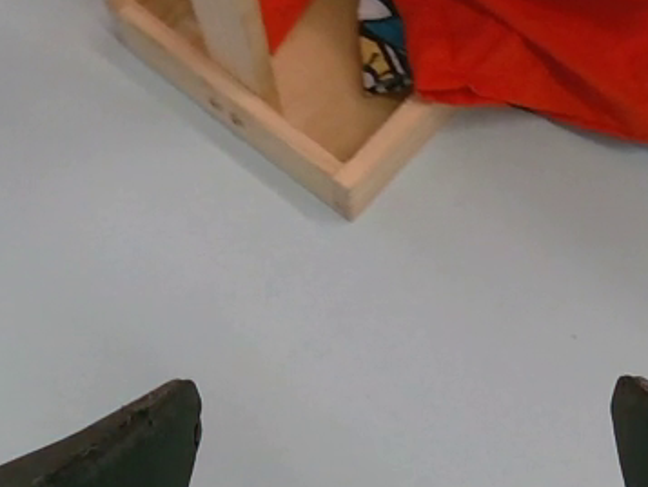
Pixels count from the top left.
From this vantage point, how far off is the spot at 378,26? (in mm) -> Approximately 543 mm
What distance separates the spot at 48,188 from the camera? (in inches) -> Approximately 21.8 in
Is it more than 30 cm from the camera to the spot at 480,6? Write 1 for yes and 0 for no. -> 1
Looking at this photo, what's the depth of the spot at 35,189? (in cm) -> Approximately 55.4 cm
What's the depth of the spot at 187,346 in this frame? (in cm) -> Approximately 49.7 cm
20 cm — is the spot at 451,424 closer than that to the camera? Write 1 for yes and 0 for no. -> 0
